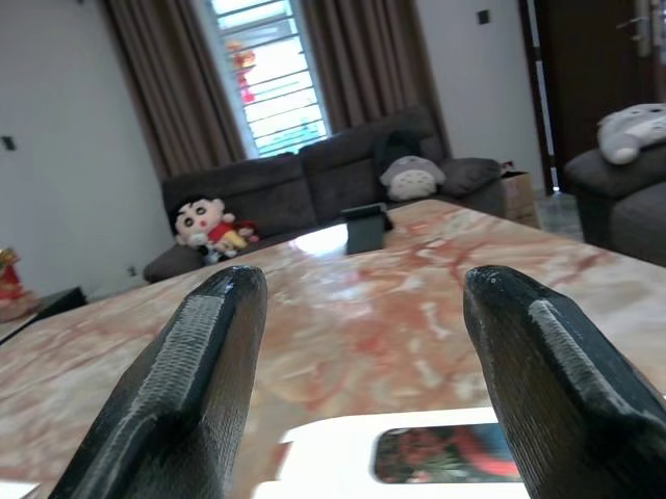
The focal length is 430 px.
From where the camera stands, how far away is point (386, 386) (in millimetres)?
331

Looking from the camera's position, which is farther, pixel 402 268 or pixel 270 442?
pixel 402 268

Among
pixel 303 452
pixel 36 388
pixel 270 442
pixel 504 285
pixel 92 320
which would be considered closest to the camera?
pixel 504 285

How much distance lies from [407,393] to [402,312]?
0.444 feet

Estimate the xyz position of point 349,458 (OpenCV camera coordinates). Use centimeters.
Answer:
(0.7, 11.3, 22.4)

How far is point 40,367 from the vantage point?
1.978ft

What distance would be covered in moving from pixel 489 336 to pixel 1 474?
46.4cm

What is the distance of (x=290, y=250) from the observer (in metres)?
0.834

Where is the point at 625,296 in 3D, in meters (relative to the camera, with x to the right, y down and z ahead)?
(0.249, 0.042, 0.357)

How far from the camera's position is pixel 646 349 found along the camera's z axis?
0.288 metres

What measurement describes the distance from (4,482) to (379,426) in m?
0.314

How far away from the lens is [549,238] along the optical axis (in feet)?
1.714

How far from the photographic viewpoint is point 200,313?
2.77 inches

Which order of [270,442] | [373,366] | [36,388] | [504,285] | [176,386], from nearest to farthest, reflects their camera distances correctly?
[176,386] < [504,285] < [270,442] < [373,366] < [36,388]

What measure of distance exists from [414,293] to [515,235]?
19.1cm

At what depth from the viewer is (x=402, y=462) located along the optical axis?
0.212 meters

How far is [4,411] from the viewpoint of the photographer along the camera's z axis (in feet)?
1.621

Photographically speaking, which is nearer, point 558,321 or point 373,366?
point 558,321

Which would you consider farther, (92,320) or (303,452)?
(92,320)

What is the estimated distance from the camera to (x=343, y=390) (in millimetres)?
343

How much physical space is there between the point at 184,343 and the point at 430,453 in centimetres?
18.7

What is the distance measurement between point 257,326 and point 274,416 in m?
0.272

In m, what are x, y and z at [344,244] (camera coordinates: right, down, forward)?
(0.016, -0.006, 0.761)
